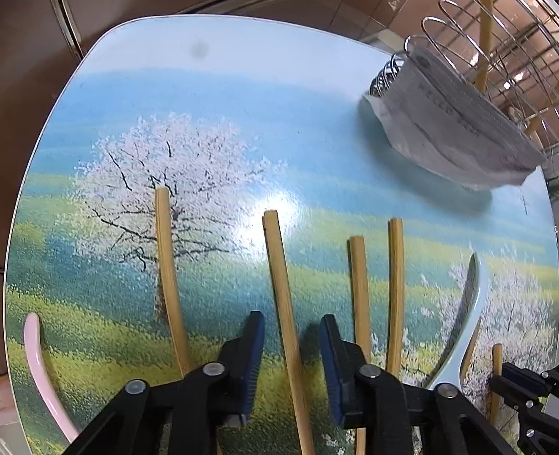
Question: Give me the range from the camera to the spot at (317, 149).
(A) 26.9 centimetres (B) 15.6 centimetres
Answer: B

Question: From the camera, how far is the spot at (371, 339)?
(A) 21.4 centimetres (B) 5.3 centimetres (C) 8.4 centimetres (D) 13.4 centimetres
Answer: D

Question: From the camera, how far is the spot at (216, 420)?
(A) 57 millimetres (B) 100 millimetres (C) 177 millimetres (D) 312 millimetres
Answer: A

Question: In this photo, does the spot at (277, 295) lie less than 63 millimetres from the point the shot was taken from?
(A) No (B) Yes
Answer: A

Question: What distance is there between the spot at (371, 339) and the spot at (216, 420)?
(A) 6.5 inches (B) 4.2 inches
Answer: B

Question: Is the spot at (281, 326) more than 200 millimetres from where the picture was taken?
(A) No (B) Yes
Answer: A

